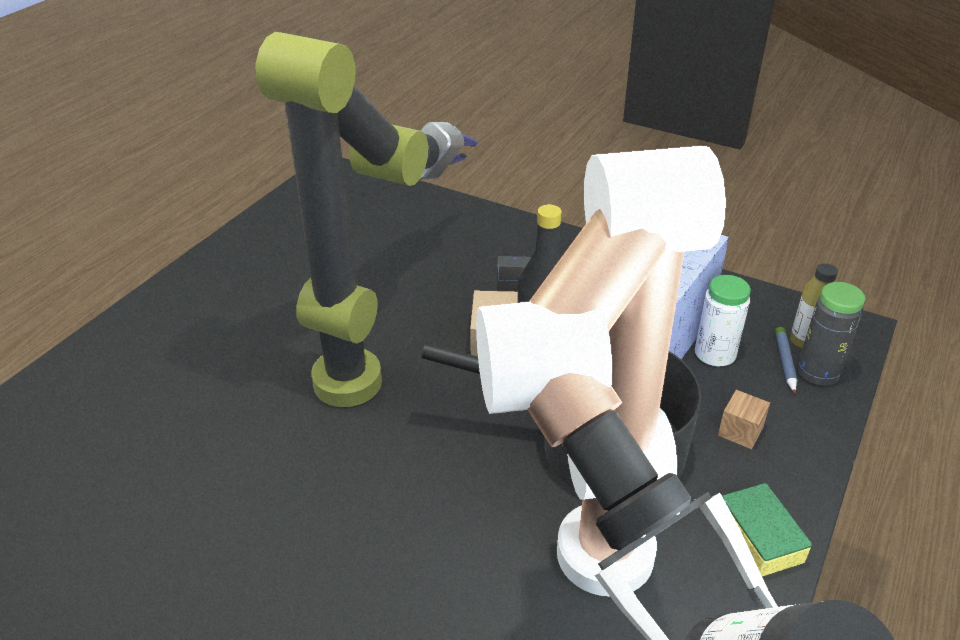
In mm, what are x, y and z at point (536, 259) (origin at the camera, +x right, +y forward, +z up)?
(74, 1161, 80)

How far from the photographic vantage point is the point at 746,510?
1.09 meters

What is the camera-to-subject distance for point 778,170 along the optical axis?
359.6 centimetres

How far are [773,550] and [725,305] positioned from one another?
36.9 cm

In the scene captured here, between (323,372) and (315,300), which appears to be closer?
(315,300)

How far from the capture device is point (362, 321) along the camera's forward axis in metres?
1.21

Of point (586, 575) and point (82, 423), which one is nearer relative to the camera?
point (586, 575)

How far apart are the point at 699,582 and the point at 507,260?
0.58m

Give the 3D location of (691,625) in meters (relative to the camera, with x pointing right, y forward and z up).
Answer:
(0.242, 1.008, -0.349)

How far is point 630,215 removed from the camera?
0.72 metres

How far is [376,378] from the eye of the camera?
4.199 ft

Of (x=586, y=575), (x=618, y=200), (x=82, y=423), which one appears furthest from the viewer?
(x=82, y=423)

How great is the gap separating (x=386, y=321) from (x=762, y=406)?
1.946 ft

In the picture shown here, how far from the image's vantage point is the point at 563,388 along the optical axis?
0.70 m

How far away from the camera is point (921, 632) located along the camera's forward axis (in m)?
2.01

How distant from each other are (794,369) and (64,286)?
2.56 meters

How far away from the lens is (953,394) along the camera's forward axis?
259.8 cm
